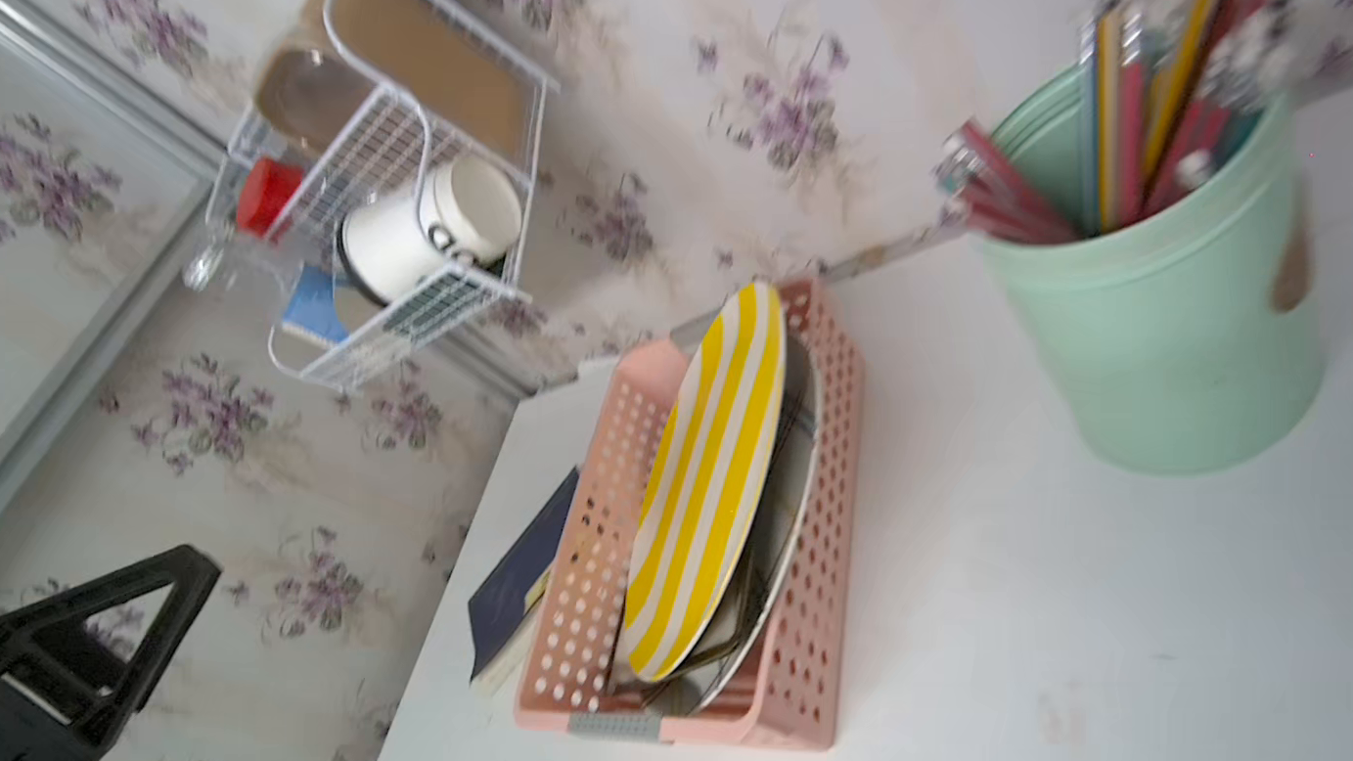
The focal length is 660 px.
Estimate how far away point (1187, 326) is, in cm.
24.9
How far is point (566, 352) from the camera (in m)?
0.837
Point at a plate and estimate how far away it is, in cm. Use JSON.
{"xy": [723, 420], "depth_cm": 43.0}
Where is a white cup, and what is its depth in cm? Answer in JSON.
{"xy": [469, 203], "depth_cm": 44.8}
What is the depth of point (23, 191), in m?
0.591
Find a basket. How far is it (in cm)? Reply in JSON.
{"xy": [775, 709], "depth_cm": 33.3}
